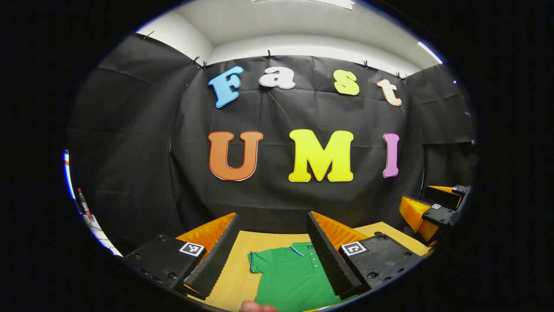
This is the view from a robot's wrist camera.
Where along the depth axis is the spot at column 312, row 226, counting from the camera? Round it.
About 12 cm.
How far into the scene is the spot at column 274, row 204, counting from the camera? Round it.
About 66 cm.
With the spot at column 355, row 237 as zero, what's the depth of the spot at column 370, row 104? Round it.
About 56 cm.
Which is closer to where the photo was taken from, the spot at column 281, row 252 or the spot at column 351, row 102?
The spot at column 281, row 252.
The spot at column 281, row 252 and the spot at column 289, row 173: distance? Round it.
About 43 cm.
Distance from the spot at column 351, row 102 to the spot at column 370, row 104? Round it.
About 13 cm.
